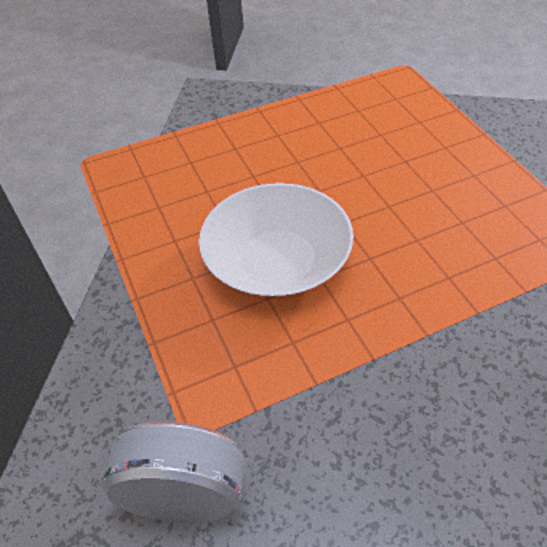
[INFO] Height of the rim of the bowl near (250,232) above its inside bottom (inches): 1.2
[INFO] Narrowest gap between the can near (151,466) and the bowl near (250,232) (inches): 5.3
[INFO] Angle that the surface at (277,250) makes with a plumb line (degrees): 90
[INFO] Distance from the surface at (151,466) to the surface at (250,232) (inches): 10.6
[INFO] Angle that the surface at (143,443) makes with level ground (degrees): 17
